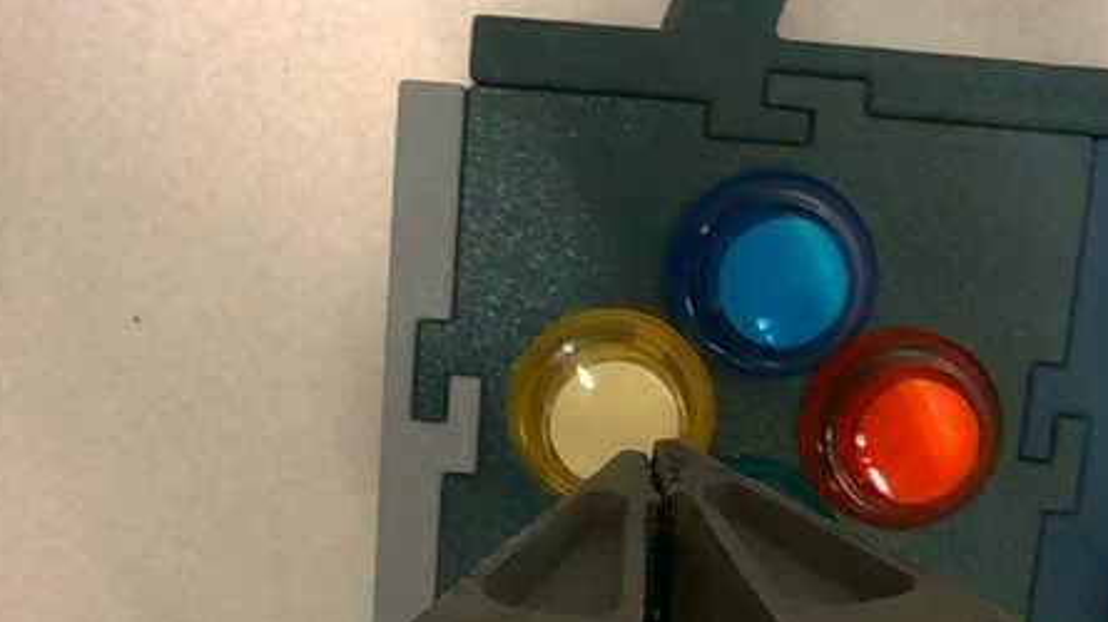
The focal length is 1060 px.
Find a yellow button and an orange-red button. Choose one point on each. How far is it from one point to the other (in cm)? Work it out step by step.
Yellow button: at (613, 399), depth: about 16.2 cm
Orange-red button: at (905, 426), depth: about 16.3 cm
Difference in the image plane: about 4.5 cm
Depth difference = 16.3 - 16.2 = 0.1 cm
Distance = sqrt(difference in the image plane^2 + depth difference^2) = sqrt(4.5^2 + 0.1^2) = 4.5 cm
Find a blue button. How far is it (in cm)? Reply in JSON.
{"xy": [773, 272], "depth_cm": 16.0}
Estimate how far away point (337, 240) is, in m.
0.251
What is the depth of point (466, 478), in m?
0.172
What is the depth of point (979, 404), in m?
0.166
